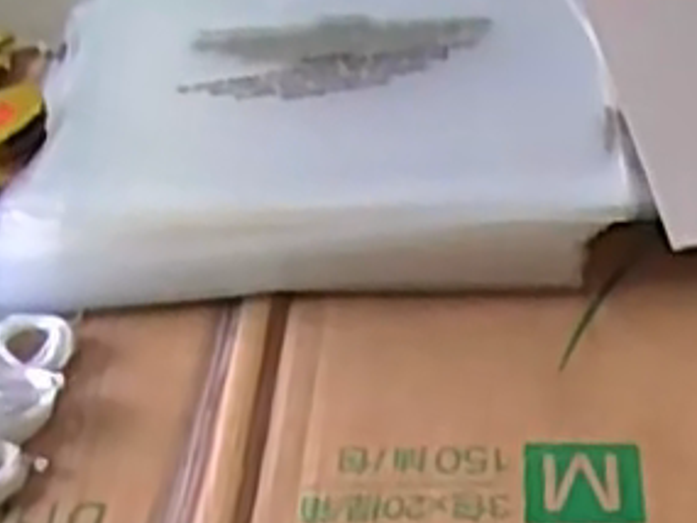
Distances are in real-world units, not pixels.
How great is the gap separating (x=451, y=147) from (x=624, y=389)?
0.116 meters

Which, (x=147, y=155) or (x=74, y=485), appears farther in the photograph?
(x=147, y=155)

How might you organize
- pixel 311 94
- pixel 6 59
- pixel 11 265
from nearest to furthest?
pixel 11 265, pixel 311 94, pixel 6 59

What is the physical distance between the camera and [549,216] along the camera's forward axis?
1.619 ft

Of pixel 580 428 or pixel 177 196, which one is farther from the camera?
pixel 177 196

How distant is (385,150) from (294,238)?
51 millimetres

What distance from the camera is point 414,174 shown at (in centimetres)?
51.5

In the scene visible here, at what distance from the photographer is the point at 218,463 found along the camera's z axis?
1.480 feet

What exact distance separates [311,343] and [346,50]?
5.76 inches

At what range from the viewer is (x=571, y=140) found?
20.34 inches

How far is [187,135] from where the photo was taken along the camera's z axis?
1.787 feet

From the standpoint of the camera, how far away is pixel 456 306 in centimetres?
49.5

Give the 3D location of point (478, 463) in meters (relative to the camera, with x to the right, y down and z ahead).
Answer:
(0.038, 0.060, 0.435)

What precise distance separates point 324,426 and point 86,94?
0.196 m

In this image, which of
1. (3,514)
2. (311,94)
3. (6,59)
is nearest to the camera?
(3,514)

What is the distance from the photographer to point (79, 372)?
0.495 meters

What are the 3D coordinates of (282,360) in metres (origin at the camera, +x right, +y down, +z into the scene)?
(-0.022, 0.033, 0.488)

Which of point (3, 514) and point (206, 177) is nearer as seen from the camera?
point (3, 514)

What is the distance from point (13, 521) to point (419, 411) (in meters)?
0.128

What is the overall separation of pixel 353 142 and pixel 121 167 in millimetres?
83

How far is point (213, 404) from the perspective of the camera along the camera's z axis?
1.558 feet

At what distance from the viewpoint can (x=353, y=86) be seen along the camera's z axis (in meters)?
0.564

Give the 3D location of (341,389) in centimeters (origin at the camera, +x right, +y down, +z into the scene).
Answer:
(-0.2, 4.1, 47.0)
